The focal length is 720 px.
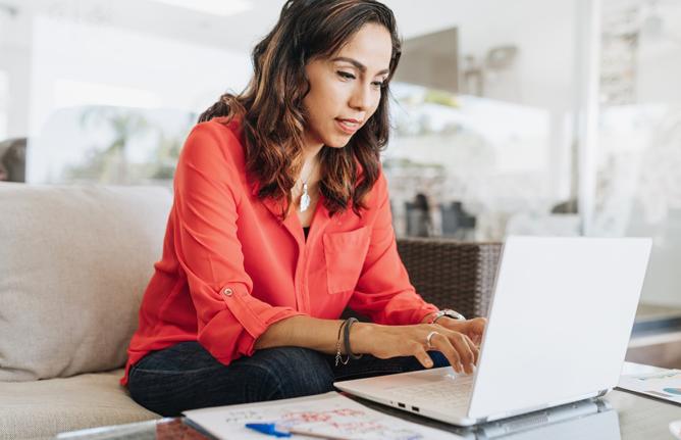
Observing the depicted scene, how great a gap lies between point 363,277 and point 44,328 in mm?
711

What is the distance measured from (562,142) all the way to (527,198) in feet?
1.19

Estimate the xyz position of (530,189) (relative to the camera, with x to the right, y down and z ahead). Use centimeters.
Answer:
(107, -17, 405)

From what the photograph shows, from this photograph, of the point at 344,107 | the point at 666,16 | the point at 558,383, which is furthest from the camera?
the point at 666,16

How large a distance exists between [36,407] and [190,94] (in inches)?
72.6

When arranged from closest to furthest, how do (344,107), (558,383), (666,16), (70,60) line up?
(558,383), (344,107), (70,60), (666,16)

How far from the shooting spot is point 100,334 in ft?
5.31

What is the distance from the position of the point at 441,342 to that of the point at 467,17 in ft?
10.9

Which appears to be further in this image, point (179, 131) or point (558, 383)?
point (179, 131)

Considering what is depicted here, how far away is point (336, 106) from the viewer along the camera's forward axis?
57.2 inches

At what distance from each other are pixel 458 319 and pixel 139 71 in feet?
6.12

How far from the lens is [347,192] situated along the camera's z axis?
1610 millimetres

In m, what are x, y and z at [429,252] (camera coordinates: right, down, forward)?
(0.26, 0.09, 2.06)

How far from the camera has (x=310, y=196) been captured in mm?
1620

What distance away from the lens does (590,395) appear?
1.11 metres

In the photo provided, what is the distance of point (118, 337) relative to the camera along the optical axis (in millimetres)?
1650

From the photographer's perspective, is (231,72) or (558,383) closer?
(558,383)

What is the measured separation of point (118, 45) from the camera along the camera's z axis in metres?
2.71

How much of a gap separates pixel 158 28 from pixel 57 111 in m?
0.53

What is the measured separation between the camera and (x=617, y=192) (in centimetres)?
394

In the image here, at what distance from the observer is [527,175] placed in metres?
4.06

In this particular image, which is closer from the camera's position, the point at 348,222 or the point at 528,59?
the point at 348,222

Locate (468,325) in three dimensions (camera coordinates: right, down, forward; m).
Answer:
(0.23, 0.19, 1.30)
